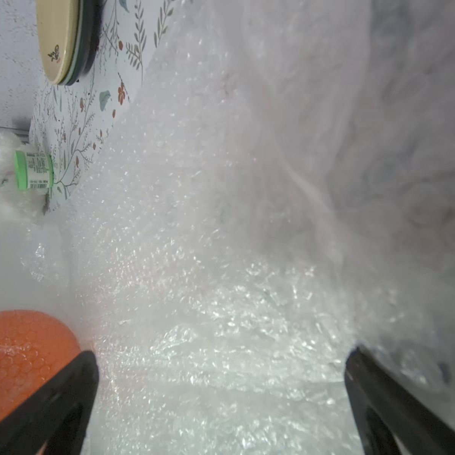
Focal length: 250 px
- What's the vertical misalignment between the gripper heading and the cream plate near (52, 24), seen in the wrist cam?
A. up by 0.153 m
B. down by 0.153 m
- A
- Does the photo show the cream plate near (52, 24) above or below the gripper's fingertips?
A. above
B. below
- A
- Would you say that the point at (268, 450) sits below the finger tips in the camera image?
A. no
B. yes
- B
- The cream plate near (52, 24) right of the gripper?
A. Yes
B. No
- B
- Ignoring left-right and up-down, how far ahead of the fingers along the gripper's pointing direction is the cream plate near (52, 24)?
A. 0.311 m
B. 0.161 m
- A
